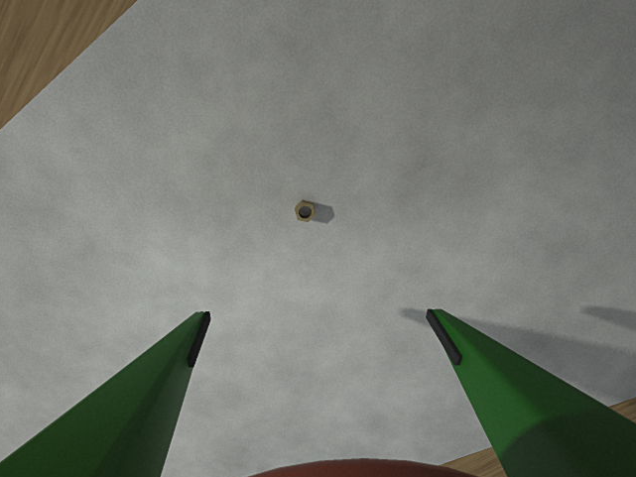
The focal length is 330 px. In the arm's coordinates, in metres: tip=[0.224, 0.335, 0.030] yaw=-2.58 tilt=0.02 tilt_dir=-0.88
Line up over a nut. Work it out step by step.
Nut: at (304, 217)
Where the gripper would land: (311, 264)
Gap right in the image ≈ -0.005 m
Gap up in the image ≈ 0.028 m
Image right, in the arm's axes = (cos(yaw), sin(yaw)) = (cos(-2.58), sin(-2.58)) = (-0.846, -0.533)
Image up, in the arm's axes = (-sin(yaw), cos(yaw)) = (0.533, -0.846)
Move = gap right × image right + gap up × image up = -0.005 × (-0.846, -0.533) + 0.028 × (0.533, -0.846) = (0.019, -0.021) m
Goal = tip + move = (0.224, 0.335) + (0.019, -0.021) = (0.243, 0.314) m
Length of the move = √(0.019² + (-0.021)²) = 0.028 m
Lined up already (within 0.02 m)? 0.028 ≥ 0.02, so no
